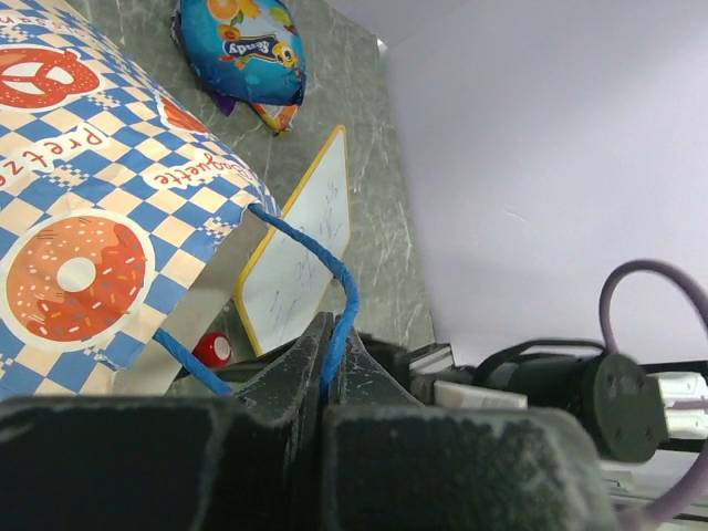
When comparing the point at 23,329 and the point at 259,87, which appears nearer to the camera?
the point at 23,329

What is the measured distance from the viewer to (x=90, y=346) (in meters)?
0.143

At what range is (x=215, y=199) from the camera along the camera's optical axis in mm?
176

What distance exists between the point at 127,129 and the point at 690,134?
0.829 meters

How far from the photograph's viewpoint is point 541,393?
0.240m

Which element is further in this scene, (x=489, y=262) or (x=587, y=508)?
(x=489, y=262)

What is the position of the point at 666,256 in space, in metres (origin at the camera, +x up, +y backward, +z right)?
(0.021, -0.715, 0.524)

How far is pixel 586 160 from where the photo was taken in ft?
2.562

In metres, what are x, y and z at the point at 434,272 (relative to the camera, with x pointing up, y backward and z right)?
(-0.009, -0.984, 0.184)

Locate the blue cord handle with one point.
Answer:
[336,271]

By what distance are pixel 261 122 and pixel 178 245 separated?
20.71 inches

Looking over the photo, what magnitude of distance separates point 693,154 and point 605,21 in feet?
0.915

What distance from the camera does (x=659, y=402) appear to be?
9.20 inches

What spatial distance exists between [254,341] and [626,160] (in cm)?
70.1

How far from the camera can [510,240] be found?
87.4 centimetres

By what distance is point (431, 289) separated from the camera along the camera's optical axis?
990mm

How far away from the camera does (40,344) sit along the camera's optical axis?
13.9cm

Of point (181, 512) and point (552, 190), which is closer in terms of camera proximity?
point (181, 512)
